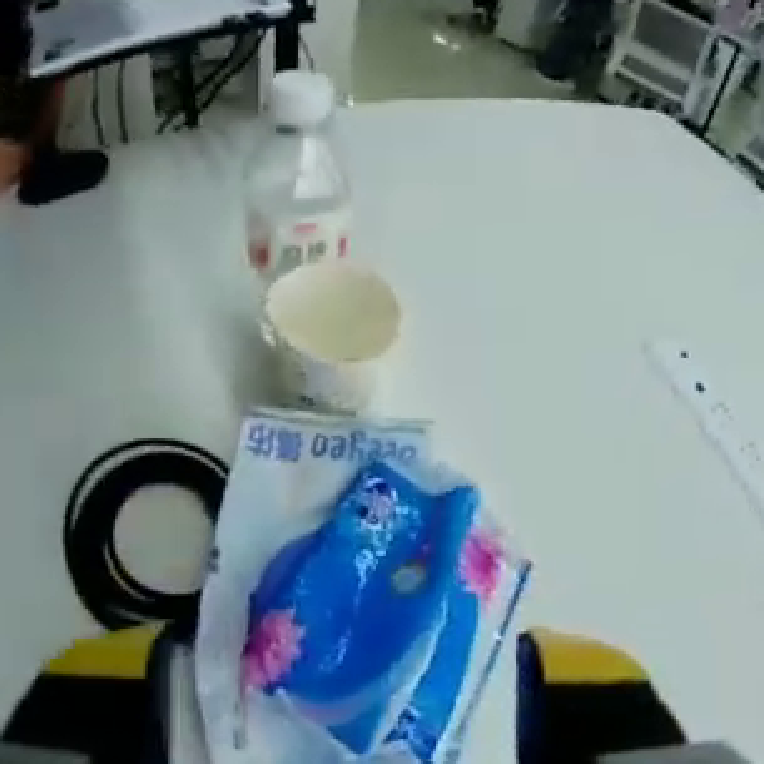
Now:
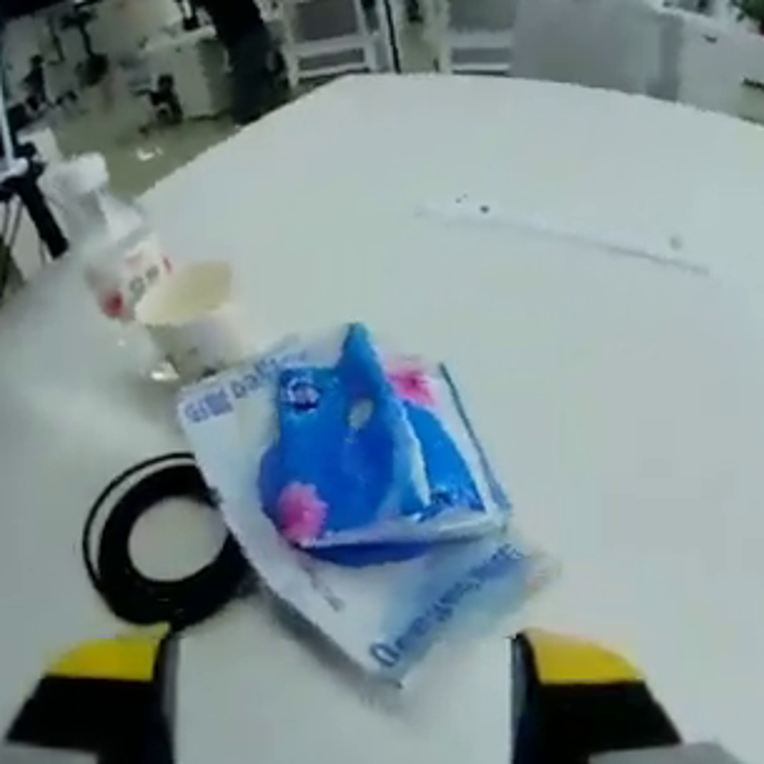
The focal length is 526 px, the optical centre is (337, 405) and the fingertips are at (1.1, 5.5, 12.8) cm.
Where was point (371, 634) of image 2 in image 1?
out of view
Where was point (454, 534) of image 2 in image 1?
[387, 758]
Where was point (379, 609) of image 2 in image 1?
out of view
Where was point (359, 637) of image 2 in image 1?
out of view
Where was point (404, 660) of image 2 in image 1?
out of view
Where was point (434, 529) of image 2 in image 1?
[374, 751]
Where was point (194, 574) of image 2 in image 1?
[160, 592]
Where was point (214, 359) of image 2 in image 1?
[317, 394]
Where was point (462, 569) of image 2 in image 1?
out of view
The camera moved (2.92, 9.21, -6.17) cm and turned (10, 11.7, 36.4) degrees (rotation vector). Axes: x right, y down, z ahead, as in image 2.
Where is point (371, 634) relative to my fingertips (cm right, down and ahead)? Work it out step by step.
Same point in image 1: out of view, so can't triangulate
Depth by eye ≈ 20.8 cm
Right of the camera ≈ 1.5 cm
Down from the camera ≈ 9.8 cm
From the fingertips = (right, down, depth) − fingertips = (1.5, 9.8, 20.8) − (1.1, 5.5, 12.8) = (0.4, 4.3, 8.0) cm
Would closing now pinch that exact spot? no
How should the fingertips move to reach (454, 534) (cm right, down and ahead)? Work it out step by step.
Same point in image 1: (387, 758)
Lens distortion: too large to triangulate
Depth by eye ≈ 23.5 cm
Right of the camera ≈ 5.4 cm
Down from the camera ≈ 6.0 cm
From the fingertips = (right, down, depth) − fingertips = (5.4, 6.0, 23.5) − (1.1, 5.5, 12.8) = (4.3, 0.5, 10.7) cm
Would closing now pinch that exact spot? no
